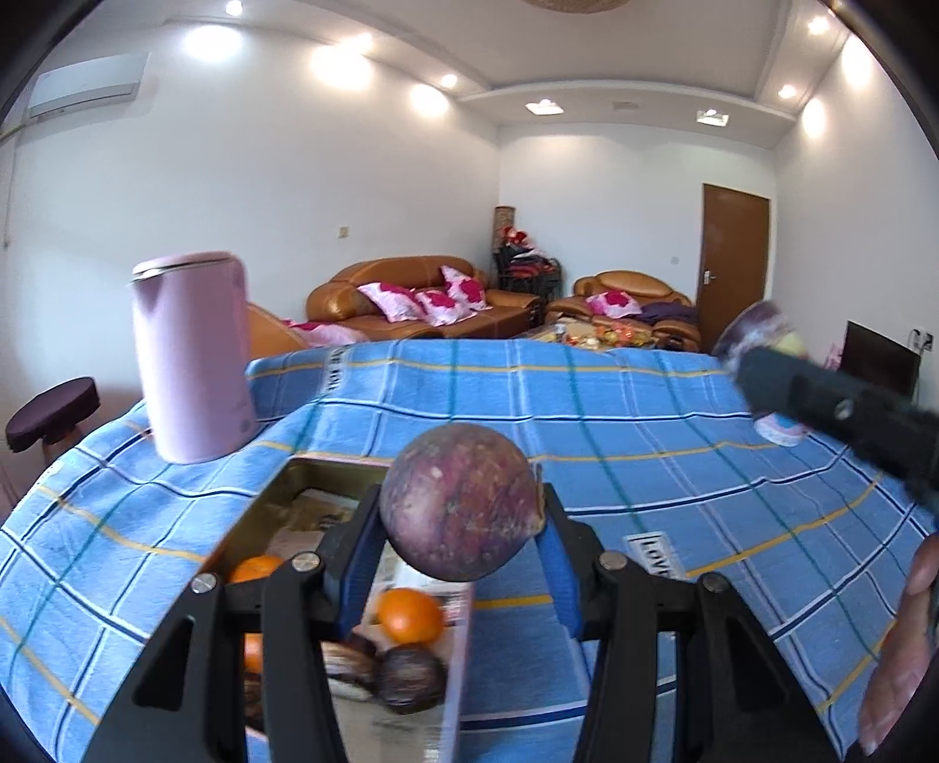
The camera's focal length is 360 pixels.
Width-wise, the round fruit @ (x=461, y=504) comes in at 4.5 centimeters.
Of the kettle and the round fruit @ (x=461, y=504), the one farther from the camera is the kettle.
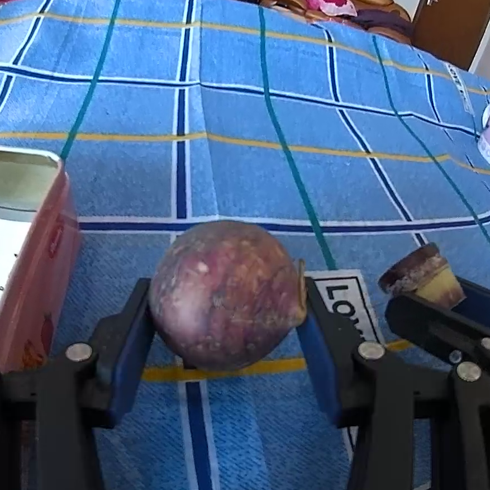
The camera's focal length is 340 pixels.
Width-wise, the round purple passion fruit comes in at 4.6 centimeters.
Of the blue checked cloth and the round purple passion fruit, the one farther from the camera is the blue checked cloth.
